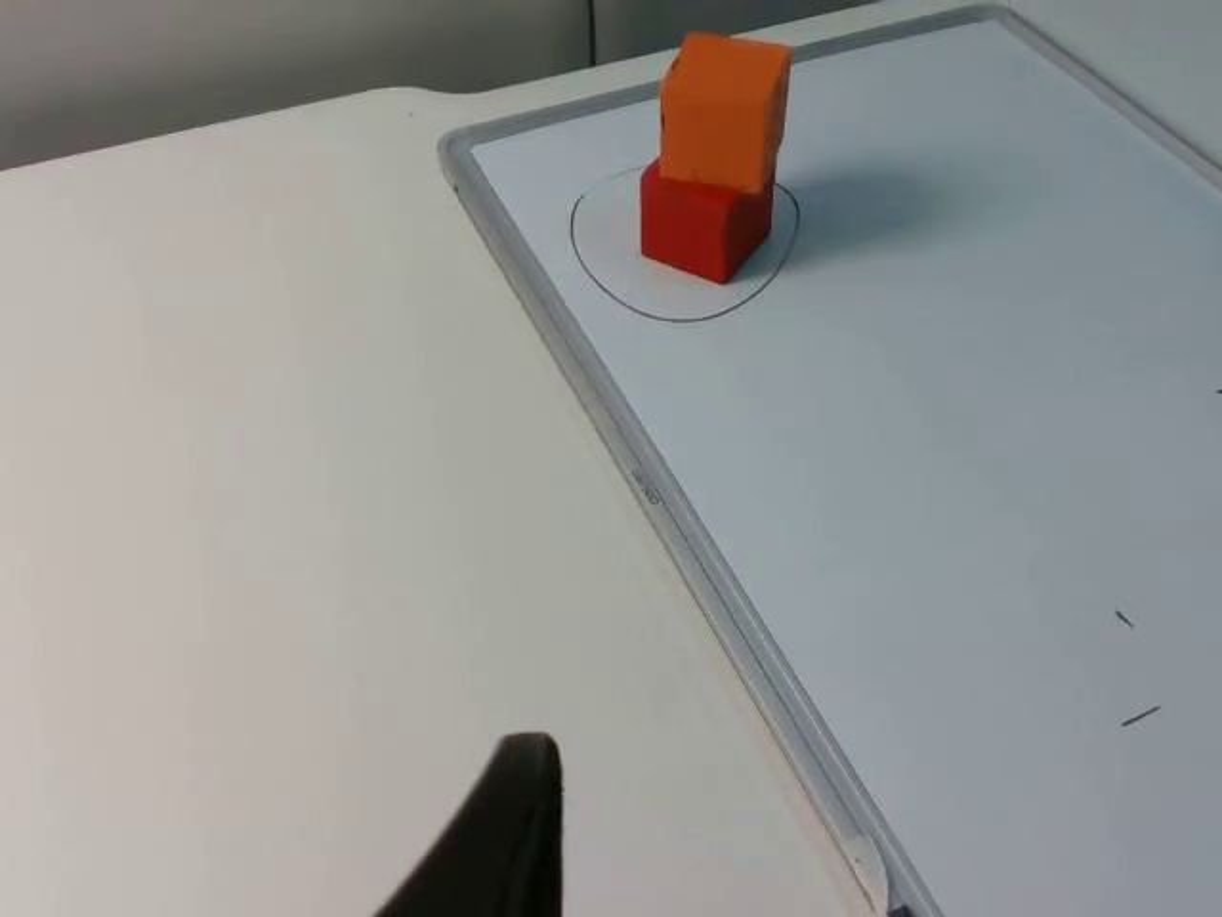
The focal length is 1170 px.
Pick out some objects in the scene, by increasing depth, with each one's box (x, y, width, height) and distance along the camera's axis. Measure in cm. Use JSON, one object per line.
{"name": "whiteboard", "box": [447, 11, 775, 906], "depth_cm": 50.4}
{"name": "orange cube", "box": [661, 32, 131, 161], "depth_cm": 52.7}
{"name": "red cube", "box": [640, 160, 133, 125], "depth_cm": 57.2}

